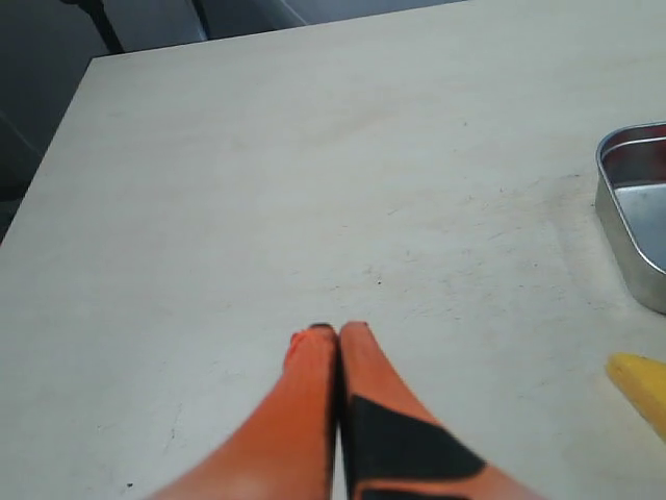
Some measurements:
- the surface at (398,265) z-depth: 17.7 in
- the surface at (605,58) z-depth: 22.2 in
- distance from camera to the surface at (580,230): 17.3 in
